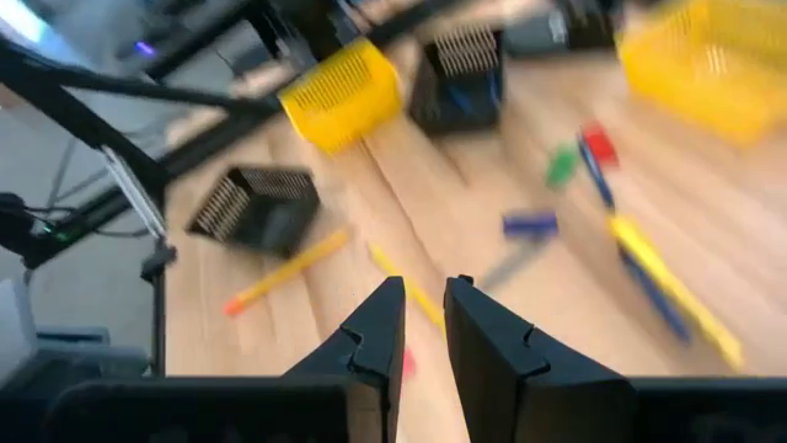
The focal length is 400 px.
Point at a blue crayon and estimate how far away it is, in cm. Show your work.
Pixel: (670, 315)
Edges: (619, 246), (689, 341)
Apparent span = √((689 - 619)² + (341 - 246)²) = 118 px
Physical span ≈ 8.8 cm
Depth = focal length · physical span / apparent span = 400 · 8.8 / 118 = 29.8 cm
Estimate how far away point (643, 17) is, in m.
0.480
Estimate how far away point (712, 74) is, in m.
0.403
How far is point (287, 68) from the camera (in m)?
0.738
